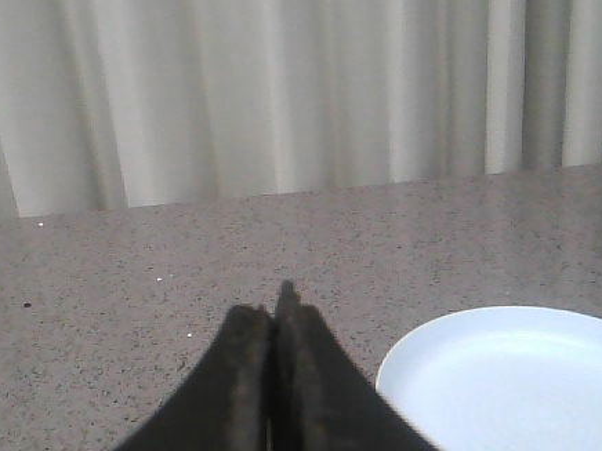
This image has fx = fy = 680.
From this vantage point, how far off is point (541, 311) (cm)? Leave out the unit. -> 47.6
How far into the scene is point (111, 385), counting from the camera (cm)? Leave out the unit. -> 47.2
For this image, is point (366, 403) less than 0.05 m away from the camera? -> no
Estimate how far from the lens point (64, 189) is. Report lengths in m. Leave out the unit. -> 0.785
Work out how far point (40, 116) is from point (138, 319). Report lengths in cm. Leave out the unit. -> 32.0
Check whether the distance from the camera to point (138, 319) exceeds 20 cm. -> yes
